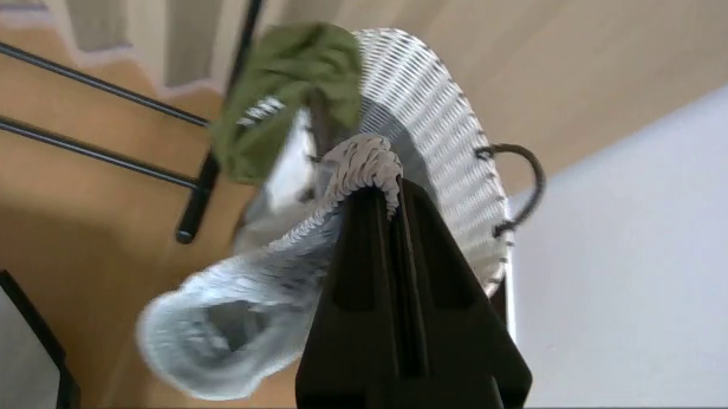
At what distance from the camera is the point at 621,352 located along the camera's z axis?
785mm

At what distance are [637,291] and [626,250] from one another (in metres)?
0.091

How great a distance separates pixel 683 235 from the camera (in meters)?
0.738

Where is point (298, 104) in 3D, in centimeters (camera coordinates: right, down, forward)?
(-7.8, -11.9, 46.0)

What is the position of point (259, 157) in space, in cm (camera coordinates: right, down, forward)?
(-14.0, -6.2, 51.5)

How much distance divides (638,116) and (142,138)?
3.387 ft

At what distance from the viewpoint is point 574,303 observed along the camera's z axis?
901 mm

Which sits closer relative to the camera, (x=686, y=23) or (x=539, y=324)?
(x=686, y=23)

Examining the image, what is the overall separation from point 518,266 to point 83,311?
1012 millimetres

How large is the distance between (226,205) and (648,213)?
2.944ft

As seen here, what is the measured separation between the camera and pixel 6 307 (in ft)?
1.549

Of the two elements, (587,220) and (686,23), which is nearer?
(686,23)

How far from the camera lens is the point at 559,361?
2.910ft

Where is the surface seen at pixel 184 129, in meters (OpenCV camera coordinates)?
(-0.394, -0.165, 0.843)

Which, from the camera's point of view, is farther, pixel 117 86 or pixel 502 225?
pixel 117 86

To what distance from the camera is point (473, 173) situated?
2.167 feet

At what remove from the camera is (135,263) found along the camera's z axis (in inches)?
28.50

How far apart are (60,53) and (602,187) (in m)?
1.213

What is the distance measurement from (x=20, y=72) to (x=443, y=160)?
0.824 metres

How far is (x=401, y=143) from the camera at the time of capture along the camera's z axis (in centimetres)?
78.8

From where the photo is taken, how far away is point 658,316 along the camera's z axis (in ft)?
2.434
